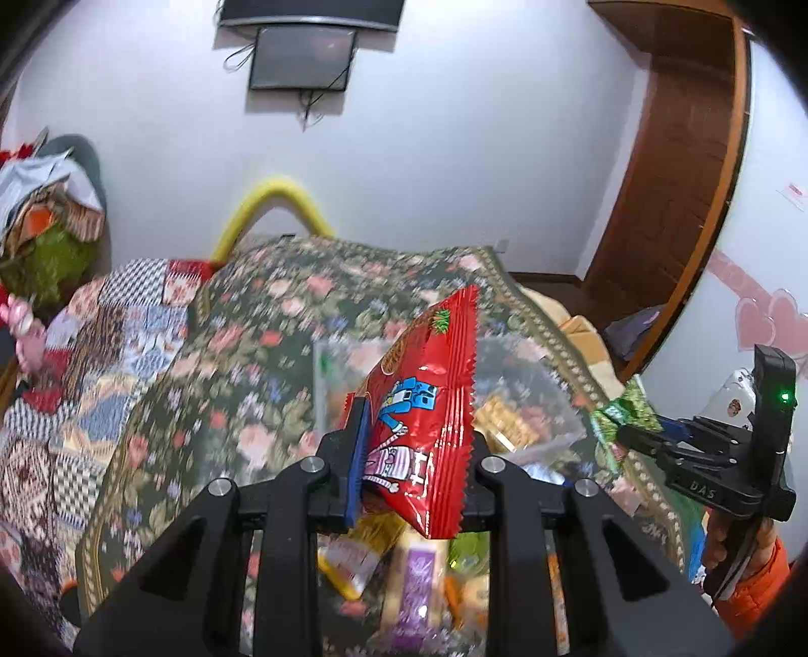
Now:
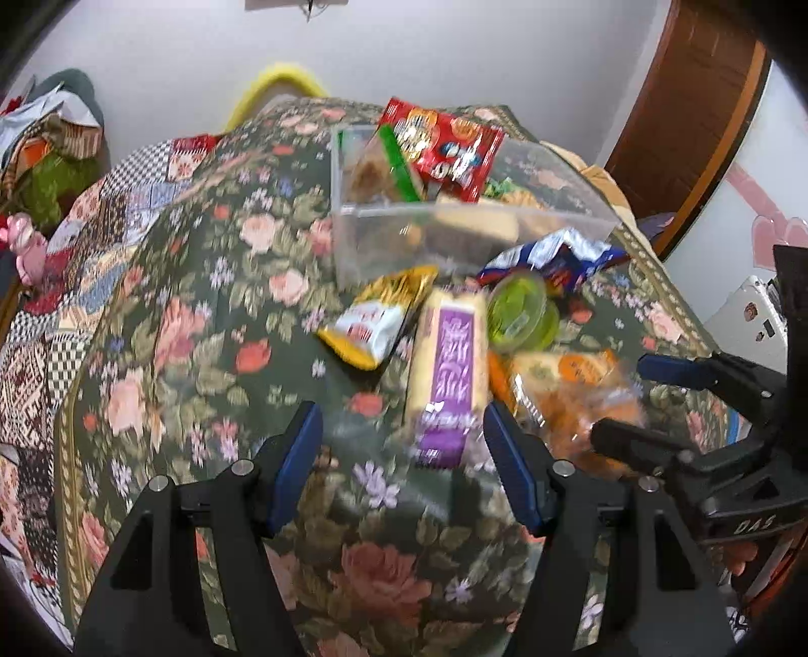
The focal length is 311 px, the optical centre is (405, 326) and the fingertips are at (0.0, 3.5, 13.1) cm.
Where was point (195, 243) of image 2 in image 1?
[198, 452]
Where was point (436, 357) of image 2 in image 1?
[403, 588]
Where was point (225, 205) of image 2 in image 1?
[221, 410]
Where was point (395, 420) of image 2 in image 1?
[374, 621]
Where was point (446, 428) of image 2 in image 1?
[409, 636]
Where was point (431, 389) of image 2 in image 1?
[399, 612]
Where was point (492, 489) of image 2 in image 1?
out of view
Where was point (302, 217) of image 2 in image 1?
[292, 429]
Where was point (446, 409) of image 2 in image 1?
[409, 625]
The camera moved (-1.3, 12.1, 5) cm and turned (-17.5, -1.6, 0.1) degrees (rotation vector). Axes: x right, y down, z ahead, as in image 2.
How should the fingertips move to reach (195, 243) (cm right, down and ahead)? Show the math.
Match in image 1: (198, 452)
Lens distortion: too large to triangulate
Depth by eye ≈ 22.4 cm
Right of the camera ≈ -18.7 cm
Down from the camera ≈ -7.4 cm
Offset = (right, down, depth) − fingertips = (-18.7, -7.4, 22.4) − (0.0, 3.5, 13.1) = (-18.7, -10.9, 9.3) cm
If I closed now, would that point be between the fingertips? no
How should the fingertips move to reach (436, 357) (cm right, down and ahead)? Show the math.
Match in image 1: (403, 588)
Lens distortion: too large to triangulate
Depth by eye ≈ 17.2 cm
Right of the camera = (x − centre x) × depth ÷ focal length = (436 − 405) × 17.2 ÷ 311 = 1.7 cm
Down from the camera = (y − centre y) × depth ÷ focal length = (357 − 326) × 17.2 ÷ 311 = 1.7 cm
Offset = (right, down, depth) − fingertips = (1.7, 1.7, 17.2) − (0.0, 3.5, 13.1) = (1.7, -1.8, 4.1) cm
If I closed now, would that point be between the fingertips? no
